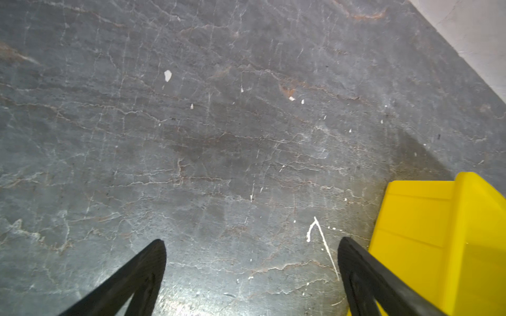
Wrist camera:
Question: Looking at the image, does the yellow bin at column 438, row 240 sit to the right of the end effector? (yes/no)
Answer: yes

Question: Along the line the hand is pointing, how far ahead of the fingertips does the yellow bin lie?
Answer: About 4.2cm along the axis.

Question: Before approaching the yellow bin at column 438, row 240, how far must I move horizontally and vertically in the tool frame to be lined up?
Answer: Shift 16.3cm to the right and 4.6cm down.

